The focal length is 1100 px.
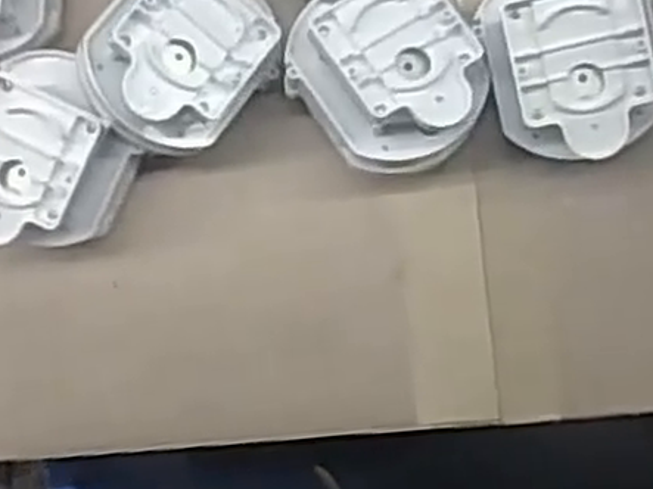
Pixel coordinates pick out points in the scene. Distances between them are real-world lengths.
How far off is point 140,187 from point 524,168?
147 millimetres

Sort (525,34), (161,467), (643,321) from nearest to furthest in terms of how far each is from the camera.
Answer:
(525,34) → (643,321) → (161,467)

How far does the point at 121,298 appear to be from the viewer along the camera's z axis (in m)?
0.436

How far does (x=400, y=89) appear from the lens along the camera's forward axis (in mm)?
358

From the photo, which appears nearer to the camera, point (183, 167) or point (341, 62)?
point (341, 62)

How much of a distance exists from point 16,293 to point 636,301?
0.238 m

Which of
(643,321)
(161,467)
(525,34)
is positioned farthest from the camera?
(161,467)

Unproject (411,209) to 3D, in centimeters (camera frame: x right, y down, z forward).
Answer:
(3.2, -1.3, 41.0)

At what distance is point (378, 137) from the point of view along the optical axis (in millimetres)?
375

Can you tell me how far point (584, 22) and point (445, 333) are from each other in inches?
5.07

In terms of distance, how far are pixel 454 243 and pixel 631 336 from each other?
7.3 cm

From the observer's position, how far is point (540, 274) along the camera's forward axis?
1.344 ft

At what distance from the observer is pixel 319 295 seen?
42.8 cm

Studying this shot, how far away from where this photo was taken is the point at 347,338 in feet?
1.402

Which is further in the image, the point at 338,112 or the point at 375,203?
the point at 375,203

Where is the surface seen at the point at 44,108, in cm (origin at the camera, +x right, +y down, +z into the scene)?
(-9.8, -4.7, 38.2)

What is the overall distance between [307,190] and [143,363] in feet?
0.317

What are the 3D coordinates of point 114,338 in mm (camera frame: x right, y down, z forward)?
(-84, 37, 438)

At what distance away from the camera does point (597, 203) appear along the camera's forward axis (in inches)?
15.83

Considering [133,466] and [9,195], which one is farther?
[133,466]

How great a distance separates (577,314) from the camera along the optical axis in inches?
16.10

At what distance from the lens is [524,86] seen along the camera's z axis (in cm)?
35.8

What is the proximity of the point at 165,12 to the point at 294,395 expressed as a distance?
0.524 feet
